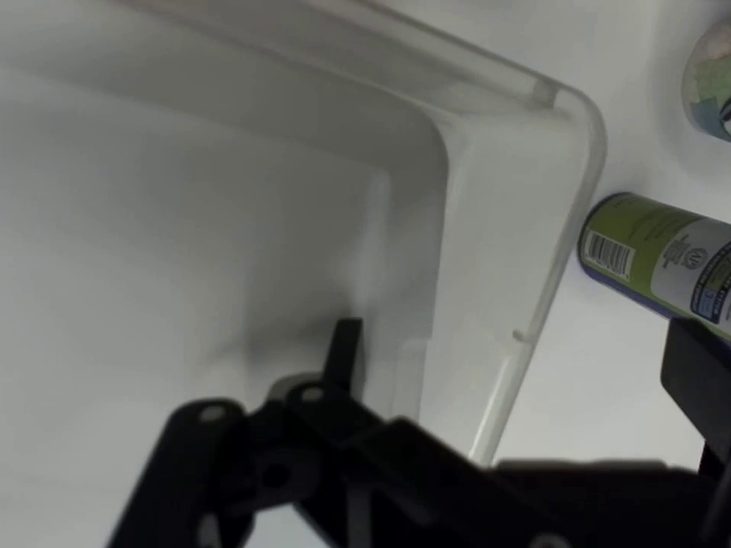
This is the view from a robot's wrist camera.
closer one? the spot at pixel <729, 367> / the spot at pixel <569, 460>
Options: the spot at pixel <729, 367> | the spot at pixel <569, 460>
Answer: the spot at pixel <729, 367>
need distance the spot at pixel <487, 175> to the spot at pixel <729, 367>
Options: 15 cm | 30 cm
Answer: 15 cm
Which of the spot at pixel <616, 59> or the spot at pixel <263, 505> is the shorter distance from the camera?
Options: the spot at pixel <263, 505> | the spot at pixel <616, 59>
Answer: the spot at pixel <263, 505>
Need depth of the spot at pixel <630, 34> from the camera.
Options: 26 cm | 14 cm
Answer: 26 cm
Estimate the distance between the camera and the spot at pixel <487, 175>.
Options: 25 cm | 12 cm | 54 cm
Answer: 25 cm
